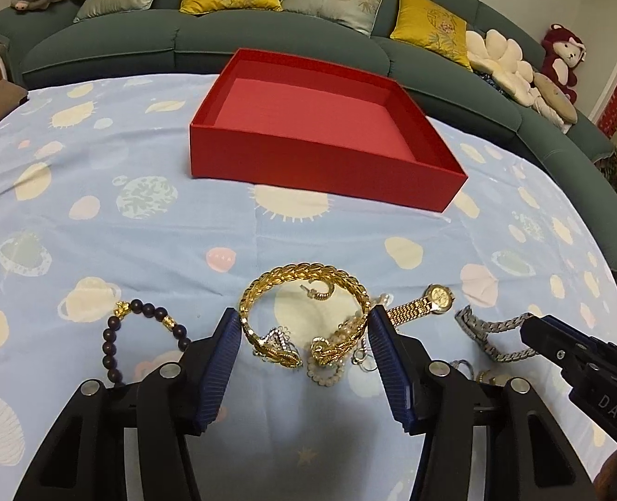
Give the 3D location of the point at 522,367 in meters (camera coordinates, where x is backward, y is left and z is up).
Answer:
(-0.177, -0.178, -0.099)

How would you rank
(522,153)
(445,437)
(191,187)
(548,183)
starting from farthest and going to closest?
1. (522,153)
2. (548,183)
3. (191,187)
4. (445,437)

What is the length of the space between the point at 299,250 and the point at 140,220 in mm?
118

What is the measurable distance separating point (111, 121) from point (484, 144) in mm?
585

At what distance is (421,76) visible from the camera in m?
0.815

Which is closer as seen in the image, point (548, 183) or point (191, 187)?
point (191, 187)

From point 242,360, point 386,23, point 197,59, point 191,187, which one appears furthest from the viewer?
point 386,23

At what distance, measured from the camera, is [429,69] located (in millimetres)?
828

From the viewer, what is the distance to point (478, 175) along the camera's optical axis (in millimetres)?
348

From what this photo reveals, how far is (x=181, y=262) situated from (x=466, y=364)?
0.676 feet

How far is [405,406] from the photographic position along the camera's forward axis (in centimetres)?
7.0

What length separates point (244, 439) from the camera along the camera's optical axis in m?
0.120

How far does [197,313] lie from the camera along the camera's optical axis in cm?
15.5

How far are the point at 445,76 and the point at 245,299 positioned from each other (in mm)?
1108

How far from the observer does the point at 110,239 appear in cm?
16.7

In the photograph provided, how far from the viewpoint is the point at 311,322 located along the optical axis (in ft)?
0.555

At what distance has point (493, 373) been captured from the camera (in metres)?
0.170

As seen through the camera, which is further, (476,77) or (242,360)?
(476,77)

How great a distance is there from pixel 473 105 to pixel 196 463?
1220mm

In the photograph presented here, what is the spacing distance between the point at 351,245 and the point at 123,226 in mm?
168

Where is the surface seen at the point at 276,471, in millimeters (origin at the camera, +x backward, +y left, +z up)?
(-113, 16, -111)

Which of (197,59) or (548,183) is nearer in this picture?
(548,183)

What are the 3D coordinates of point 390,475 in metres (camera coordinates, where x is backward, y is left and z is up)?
(-0.119, -0.045, -0.125)
